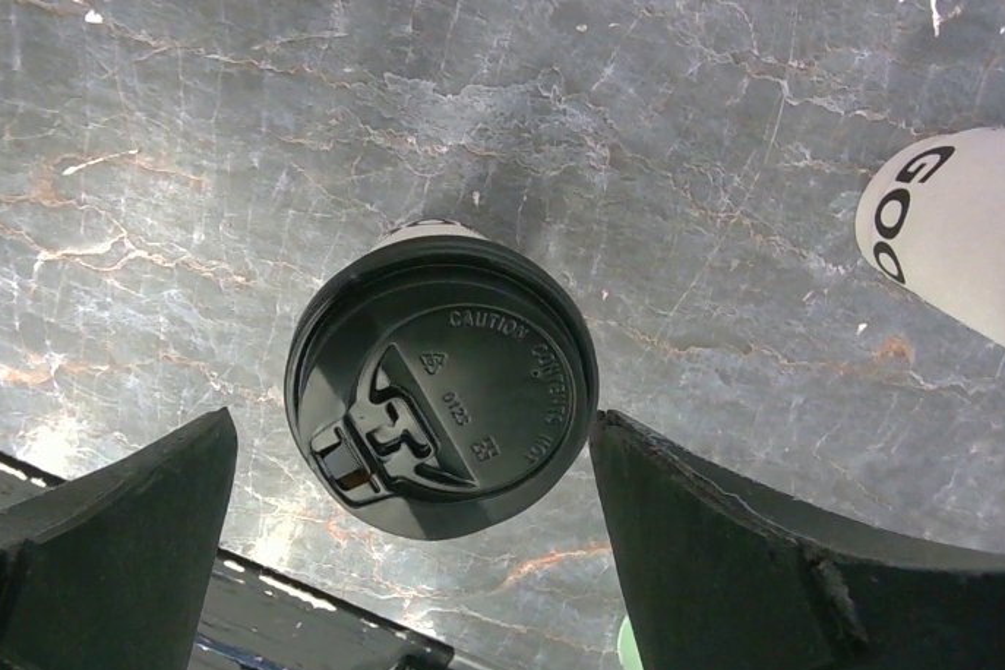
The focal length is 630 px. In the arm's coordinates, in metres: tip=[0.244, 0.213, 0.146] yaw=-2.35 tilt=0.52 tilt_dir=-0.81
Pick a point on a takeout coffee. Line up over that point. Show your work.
Takeout coffee: pixel (442, 388)
Spot straight below the gripper: (410, 390)
Offset right in the picture ≈ 0.008 m
Offset up in the picture ≈ 0.001 m
Picture right, in the arm's axes = (cos(yaw), sin(yaw)) = (cos(-2.35), sin(-2.35)) = (-0.703, -0.711)
Picture up, in the arm's axes = (-sin(yaw), cos(yaw)) = (0.711, -0.703)
Move = offset right · picture right + offset up · picture up = 0.008 · (-0.703, -0.711) + 0.001 · (0.711, -0.703) = (-0.005, -0.006) m
New position = tip + move = (0.244, 0.213) + (-0.005, -0.006) = (0.239, 0.207) m
Length of the move = √((-0.005)² + (-0.006)²) = 0.008 m
Lined up before the move (within 0.02 m)? 0.008 < 0.02, so yes
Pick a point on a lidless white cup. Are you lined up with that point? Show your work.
Lidless white cup: pixel (964, 234)
Spot straight below the gripper: (410, 390)
Offset right in the picture ≈ 0.184 m
Offset up in the picture ≈ 0.031 m
Picture right, in the arm's axes = (cos(yaw), sin(yaw)) = (cos(-2.35), sin(-2.35)) = (-0.703, -0.711)
Picture up, in the arm's axes = (-sin(yaw), cos(yaw)) = (0.711, -0.703)
Move = offset right · picture right + offset up · picture up = 0.184 · (-0.703, -0.711) + 0.031 · (0.711, -0.703) = (-0.107, -0.153) m
New position = tip + move = (0.244, 0.213) + (-0.107, -0.153) = (0.137, 0.060) m
Length of the move = √((-0.107)² + (-0.153)²) = 0.187 m
Lined up (within 0.02 m)? 0.187 ≥ 0.02, so no
